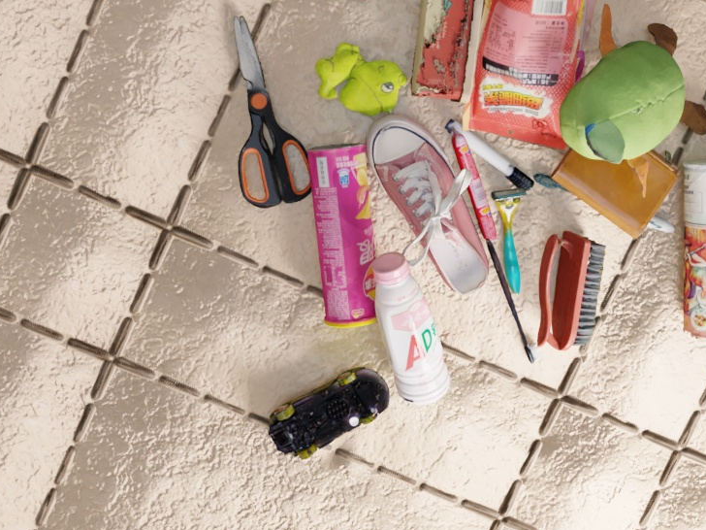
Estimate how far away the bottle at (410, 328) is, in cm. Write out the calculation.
Opposite edges: (386, 253), (430, 403)
True size across the line of sight ~ 18.3 cm
Size in pixels = sqrt((430 - 386)**2 + (403 - 253)**2) = 156 px
Focal length ~ 890 px
Distance = focal length * true size / size in pixels = 890 * 18.3 / 156 = 104.4 cm
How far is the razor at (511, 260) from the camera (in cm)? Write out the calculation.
Opposite edges: (517, 188), (512, 291)
True size across the line of sight ~ 12.7 cm
Size in pixels = sqrt((517 - 512)**2 + (291 - 188)**2) = 103 px
Distance = focal length * true size / size in pixels = 890 * 12.7 / 103 = 109.7 cm
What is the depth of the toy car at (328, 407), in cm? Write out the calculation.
Opposite edges: (274, 443), (384, 380)
True size across the line of sight ~ 15.6 cm
Size in pixels = sqrt((384 - 274)**2 + (443 - 380)**2) = 127 px
Distance = focal length * true size / size in pixels = 890 * 15.6 / 127 = 109.3 cm
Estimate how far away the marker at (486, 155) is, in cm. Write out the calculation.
Opposite edges: (448, 121), (530, 188)
True size across the line of sight ~ 13.0 cm
Size in pixels = sqrt((530 - 448)**2 + (188 - 121)**2) = 106 px
Distance = focal length * true size / size in pixels = 890 * 13.0 / 106 = 109.2 cm
